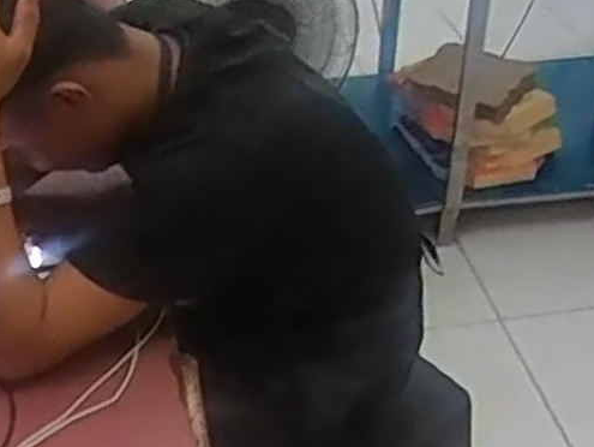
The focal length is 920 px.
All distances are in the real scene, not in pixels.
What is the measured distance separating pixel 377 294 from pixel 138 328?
1.053 feet

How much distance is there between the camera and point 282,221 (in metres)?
1.024

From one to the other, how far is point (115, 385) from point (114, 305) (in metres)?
0.077

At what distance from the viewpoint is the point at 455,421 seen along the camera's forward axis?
1.342 m

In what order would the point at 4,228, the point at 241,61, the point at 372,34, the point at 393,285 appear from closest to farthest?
the point at 4,228, the point at 241,61, the point at 393,285, the point at 372,34

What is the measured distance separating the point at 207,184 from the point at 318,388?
325mm

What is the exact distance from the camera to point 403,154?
2459mm

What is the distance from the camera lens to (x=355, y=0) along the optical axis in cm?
253.7

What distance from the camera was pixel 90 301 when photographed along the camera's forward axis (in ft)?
2.825

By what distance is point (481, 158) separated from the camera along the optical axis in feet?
7.511

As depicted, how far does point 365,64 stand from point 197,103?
1975 mm

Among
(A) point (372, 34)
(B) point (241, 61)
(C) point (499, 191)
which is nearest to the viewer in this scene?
(B) point (241, 61)

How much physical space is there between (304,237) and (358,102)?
159.4 centimetres

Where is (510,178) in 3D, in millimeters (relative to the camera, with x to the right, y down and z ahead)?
(531, -112, 2349)

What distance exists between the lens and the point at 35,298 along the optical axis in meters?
0.856

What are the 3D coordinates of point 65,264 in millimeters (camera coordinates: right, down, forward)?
(-219, 39, 856)

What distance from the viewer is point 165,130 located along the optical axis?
947mm

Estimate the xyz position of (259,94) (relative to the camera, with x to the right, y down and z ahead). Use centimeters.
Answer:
(-3.9, -13.5, 96.8)

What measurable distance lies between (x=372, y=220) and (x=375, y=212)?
0.012 metres

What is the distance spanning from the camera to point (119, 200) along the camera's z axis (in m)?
0.981

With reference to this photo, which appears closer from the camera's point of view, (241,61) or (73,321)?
(73,321)

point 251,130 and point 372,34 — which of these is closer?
point 251,130

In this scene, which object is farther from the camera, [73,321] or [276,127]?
[276,127]
